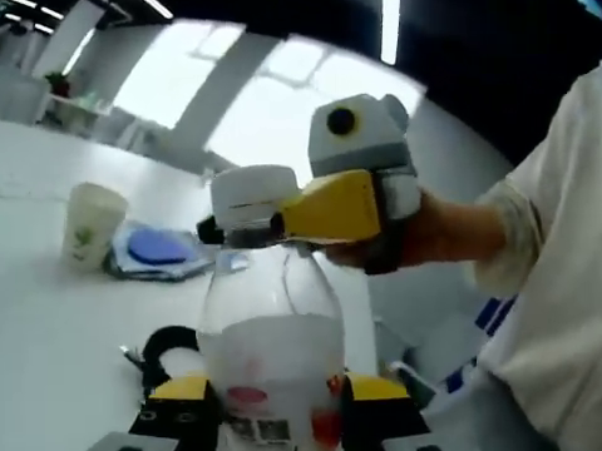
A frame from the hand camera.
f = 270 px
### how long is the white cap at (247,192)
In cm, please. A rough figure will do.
~3 cm.

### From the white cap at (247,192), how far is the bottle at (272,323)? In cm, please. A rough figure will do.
~4 cm.

